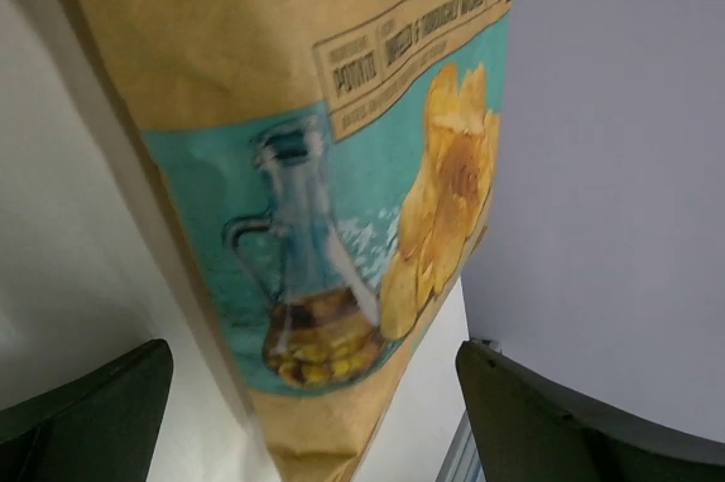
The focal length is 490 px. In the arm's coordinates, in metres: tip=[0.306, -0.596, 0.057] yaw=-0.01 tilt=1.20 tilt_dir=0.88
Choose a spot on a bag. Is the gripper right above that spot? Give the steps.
Bag: pixel (318, 121)
Going straight down, the gripper lands at: (316, 354)
Offset right in the image: about -0.032 m
Offset up in the image: about 0.059 m
Image right, in the arm's axes = (cos(yaw), sin(yaw)) = (cos(-0.01), sin(-0.01)) = (1.000, -0.010)
Image up, in the arm's axes = (-sin(yaw), cos(yaw)) = (0.010, 1.000)
Move = offset right * image right + offset up * image up = -0.032 * (1.000, -0.010) + 0.059 * (0.010, 1.000) = (-0.031, 0.059) m
Target = tip + move = (0.306, -0.596) + (-0.031, 0.059) = (0.275, -0.537) m
Length of the move = sqrt((-0.031)^2 + 0.059^2) = 0.067 m
Lined up (within 0.02 m)? 0.067 >= 0.02, so no
